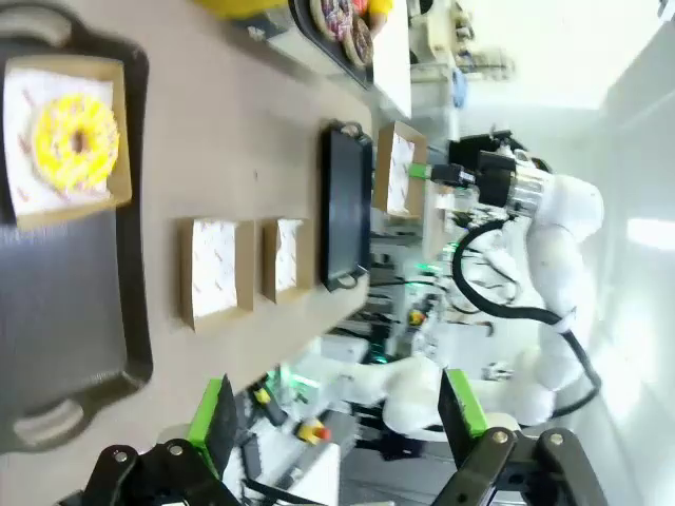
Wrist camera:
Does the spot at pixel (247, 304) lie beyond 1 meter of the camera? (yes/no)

No

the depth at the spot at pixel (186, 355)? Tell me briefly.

0.475 meters.

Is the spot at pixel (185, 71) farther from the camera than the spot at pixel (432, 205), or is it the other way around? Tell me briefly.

The more distant is the spot at pixel (432, 205).

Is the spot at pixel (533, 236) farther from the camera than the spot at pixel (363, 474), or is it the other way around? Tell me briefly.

My answer is the spot at pixel (363, 474).

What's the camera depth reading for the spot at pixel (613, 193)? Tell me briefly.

Somewhere near 3.134 meters.

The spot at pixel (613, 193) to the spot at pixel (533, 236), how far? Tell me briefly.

Looks like 3.628 meters.

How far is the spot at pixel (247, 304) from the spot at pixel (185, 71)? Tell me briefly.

approx 0.347 meters

